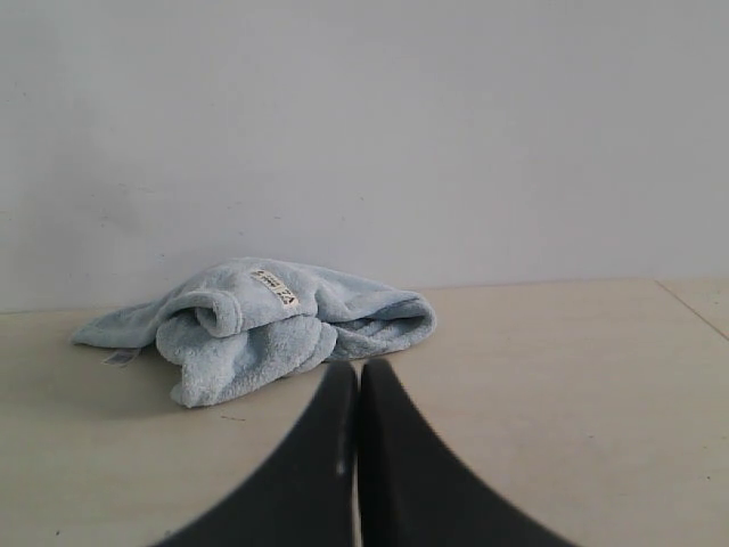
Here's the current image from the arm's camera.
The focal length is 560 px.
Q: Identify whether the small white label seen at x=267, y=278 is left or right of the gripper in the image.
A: left
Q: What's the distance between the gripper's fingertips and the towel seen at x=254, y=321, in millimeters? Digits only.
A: 371
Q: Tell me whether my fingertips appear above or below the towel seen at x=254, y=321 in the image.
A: below
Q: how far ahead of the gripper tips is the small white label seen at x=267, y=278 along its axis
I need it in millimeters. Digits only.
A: 378
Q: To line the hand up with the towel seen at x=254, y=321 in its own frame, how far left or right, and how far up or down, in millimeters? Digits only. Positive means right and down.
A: (-88, 153)
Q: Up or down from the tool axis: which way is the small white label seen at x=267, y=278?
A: down
